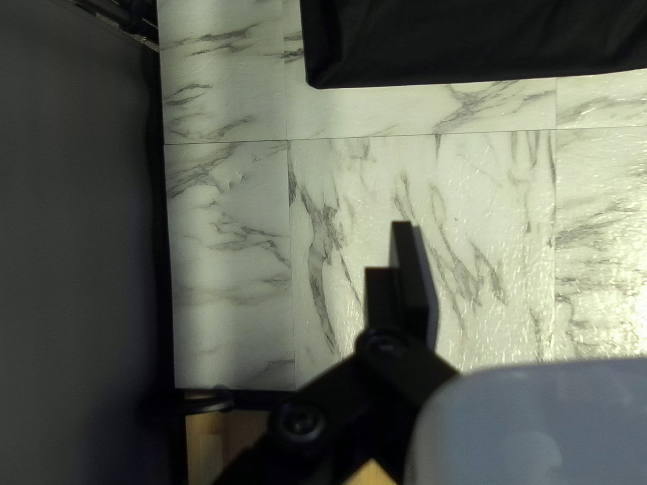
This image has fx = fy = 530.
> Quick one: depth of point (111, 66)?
roughly 604 millimeters
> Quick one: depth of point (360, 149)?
roughly 624 millimeters
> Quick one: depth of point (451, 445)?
roughly 67 millimeters
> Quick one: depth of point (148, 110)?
roughly 666 millimeters
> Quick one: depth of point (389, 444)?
roughly 106 millimeters
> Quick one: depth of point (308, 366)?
roughly 657 millimeters
